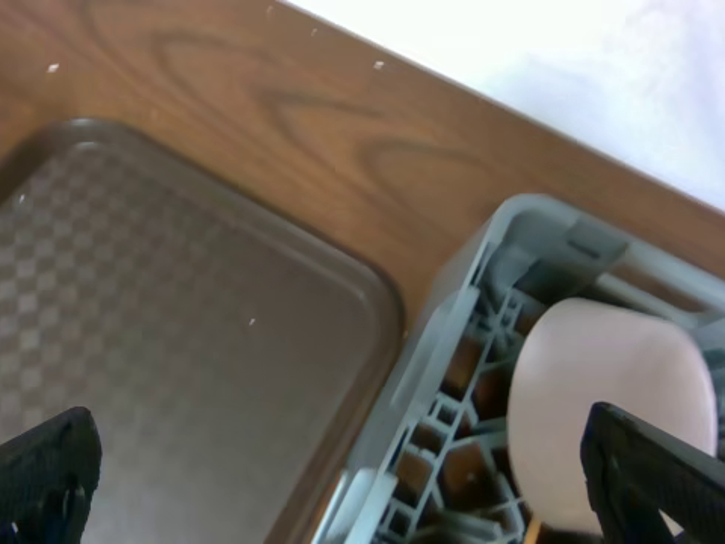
What distance separates the pale pinkish bowl at (615, 384) from the camera? 222 mm
What distance separates pixel (654, 233) from the camera? 392 mm
What distance separates pixel (192, 470) from the camera? 281 mm
What distance separates pixel (588, 244) from the camera? 269 mm
What distance separates pixel (0, 360) from the camera? 288 mm
